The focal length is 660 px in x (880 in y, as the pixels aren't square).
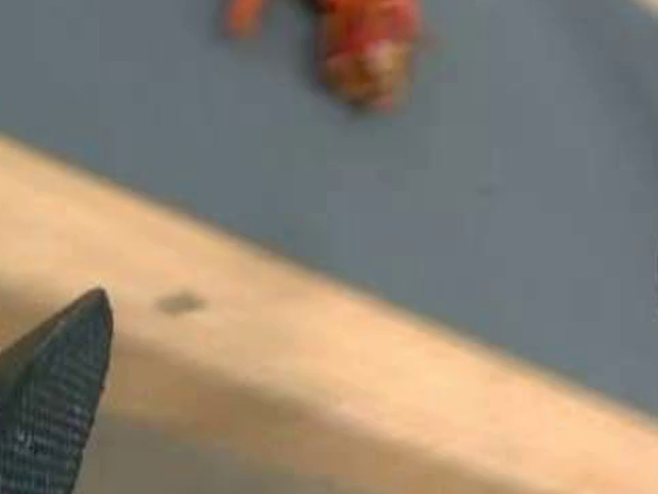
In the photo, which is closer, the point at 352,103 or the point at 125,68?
the point at 125,68

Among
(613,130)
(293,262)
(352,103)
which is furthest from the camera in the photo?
(613,130)

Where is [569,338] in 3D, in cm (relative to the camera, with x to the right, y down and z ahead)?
(8.2, 2.3, 22.6)

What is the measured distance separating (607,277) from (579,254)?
1.4cm

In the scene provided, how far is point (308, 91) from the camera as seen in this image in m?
0.220

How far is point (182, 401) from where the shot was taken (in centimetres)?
15.0

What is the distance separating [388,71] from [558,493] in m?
0.110

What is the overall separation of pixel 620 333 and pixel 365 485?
12.7 centimetres

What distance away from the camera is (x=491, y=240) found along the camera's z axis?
0.762ft

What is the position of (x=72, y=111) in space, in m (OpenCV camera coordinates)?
(-0.063, -0.025, 0.161)

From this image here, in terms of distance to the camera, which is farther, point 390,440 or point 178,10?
point 178,10

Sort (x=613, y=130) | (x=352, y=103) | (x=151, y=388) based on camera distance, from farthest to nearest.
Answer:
(x=613, y=130)
(x=352, y=103)
(x=151, y=388)

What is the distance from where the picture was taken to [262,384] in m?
0.150

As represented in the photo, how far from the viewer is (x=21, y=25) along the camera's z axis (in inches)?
6.56

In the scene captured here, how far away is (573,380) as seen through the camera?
0.215 meters

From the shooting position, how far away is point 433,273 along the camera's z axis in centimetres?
20.5

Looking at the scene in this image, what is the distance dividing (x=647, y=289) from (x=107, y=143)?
0.225 m

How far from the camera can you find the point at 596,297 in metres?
0.250

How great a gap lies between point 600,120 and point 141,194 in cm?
28.1

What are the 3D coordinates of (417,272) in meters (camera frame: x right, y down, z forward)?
(0.027, 0.006, 0.200)

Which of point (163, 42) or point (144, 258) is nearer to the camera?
point (144, 258)

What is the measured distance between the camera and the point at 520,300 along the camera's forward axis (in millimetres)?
222

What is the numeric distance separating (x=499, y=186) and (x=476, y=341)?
7.3cm
